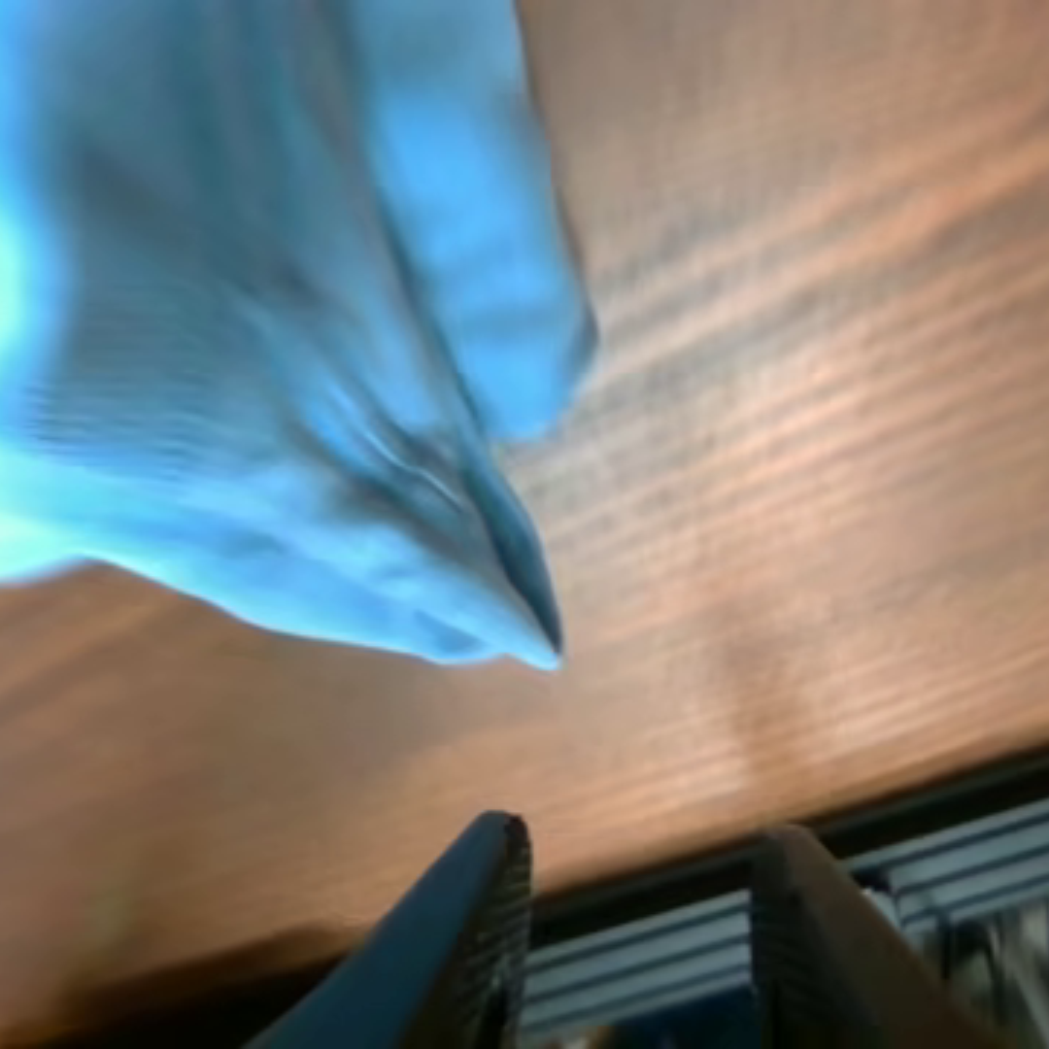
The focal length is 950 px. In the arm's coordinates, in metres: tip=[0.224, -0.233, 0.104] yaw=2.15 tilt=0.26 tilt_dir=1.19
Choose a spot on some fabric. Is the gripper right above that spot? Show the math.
Fabric: at (150, 301)
Spot straight below the gripper: (568, 422)
Offset right in the picture ≈ -0.049 m
Offset up in the picture ≈ 0.038 m
Picture right, in the arm's axes = (cos(yaw), sin(yaw)) = (cos(2.15), sin(2.15)) = (-0.547, 0.837)
Picture up, in the arm's axes = (-sin(yaw), cos(yaw)) = (-0.837, -0.547)
Move = offset right × picture right + offset up × picture up = -0.049 × (-0.547, 0.837) + 0.038 × (-0.837, -0.547) = (-0.005, -0.062) m
New position = tip + move = (0.224, -0.233) + (-0.005, -0.062) = (0.219, -0.295) m
Length of the move = √((-0.005)² + (-0.062)²) = 0.062 m
Lined up (within 0.02 m)? 0.062 ≥ 0.02, so no
